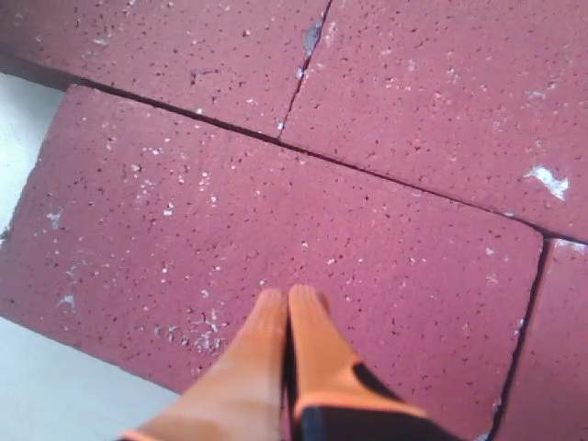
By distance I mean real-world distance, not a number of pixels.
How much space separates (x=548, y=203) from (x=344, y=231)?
0.085 metres

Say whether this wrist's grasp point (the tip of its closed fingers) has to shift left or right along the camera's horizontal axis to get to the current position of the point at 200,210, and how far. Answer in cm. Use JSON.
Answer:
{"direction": "left", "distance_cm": 4.2}

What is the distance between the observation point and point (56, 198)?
0.220 metres

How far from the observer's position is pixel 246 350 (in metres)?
0.084

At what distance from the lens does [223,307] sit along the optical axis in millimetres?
201

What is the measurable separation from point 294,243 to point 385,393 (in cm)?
13.2

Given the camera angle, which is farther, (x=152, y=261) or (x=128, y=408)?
(x=128, y=408)

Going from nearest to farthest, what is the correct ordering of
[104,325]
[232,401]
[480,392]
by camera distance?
[232,401] < [480,392] < [104,325]

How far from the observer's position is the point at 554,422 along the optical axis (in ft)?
0.579

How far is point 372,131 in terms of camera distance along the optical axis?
20.7 centimetres

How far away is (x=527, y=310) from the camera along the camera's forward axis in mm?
188

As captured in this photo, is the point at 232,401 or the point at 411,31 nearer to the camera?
the point at 232,401

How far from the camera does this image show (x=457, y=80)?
20.6 centimetres

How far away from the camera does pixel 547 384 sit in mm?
179

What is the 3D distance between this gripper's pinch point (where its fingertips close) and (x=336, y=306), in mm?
79

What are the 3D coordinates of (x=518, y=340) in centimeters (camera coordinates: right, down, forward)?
(9.2, 5.6, 18.5)

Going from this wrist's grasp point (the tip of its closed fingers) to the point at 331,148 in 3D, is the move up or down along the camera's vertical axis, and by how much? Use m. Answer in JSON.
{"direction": "up", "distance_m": 0.057}

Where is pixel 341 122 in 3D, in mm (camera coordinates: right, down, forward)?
(23, -37, 210)

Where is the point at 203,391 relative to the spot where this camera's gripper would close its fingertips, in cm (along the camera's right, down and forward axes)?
(-1.3, -0.2, -4.9)

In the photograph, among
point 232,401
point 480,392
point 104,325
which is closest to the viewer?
point 232,401

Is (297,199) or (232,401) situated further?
(297,199)

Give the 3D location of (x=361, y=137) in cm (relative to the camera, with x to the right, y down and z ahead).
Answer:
(3.2, -3.0, 20.8)

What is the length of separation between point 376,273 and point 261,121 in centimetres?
8.8

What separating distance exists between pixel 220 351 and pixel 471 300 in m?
0.109

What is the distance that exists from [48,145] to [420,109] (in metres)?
0.180

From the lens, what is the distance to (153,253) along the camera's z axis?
210mm

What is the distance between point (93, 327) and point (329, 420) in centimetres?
17.4
